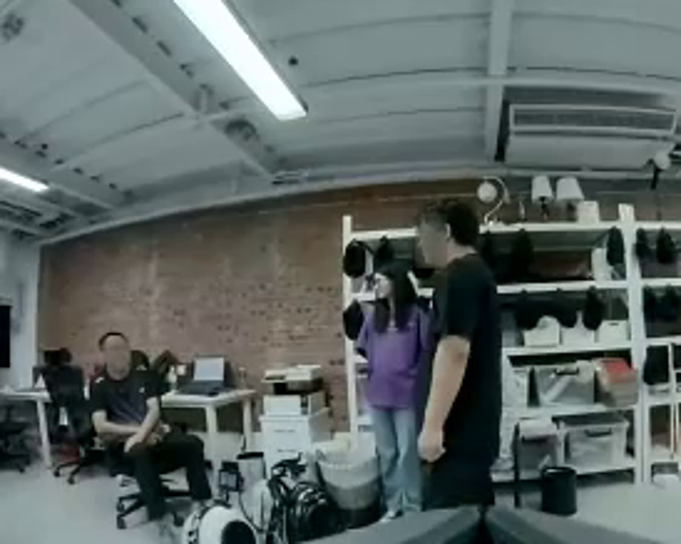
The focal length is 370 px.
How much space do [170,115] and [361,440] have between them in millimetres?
2867

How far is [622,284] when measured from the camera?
199.6 cm

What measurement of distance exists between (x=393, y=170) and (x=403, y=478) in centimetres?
249.1

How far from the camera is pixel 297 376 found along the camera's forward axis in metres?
2.947

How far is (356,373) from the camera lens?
257.7cm

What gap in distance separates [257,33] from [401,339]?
200.7 cm

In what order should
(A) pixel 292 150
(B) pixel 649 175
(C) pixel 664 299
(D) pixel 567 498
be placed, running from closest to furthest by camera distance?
(D) pixel 567 498 → (C) pixel 664 299 → (B) pixel 649 175 → (A) pixel 292 150

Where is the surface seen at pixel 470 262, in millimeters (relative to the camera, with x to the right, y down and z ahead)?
(416, -39, 1180)

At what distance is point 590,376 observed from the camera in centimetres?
194.4

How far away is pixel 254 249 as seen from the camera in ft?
12.241

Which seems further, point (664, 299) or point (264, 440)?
point (264, 440)

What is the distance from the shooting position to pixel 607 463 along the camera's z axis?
1.803 m

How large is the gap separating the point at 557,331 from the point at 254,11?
8.663 feet

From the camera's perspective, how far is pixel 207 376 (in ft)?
10.758

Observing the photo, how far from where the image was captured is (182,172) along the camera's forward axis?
3.966 metres

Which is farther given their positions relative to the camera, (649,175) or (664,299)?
(649,175)

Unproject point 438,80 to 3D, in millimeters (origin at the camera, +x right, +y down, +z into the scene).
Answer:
(551, -1241, 2282)

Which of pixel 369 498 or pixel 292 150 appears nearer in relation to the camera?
pixel 369 498

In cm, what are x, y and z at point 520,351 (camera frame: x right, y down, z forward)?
(111.6, 49.9, 214.9)

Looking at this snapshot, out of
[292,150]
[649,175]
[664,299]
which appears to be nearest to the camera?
[664,299]

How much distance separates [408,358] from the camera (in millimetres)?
2076

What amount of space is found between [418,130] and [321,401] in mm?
2387

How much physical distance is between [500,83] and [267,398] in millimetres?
2693
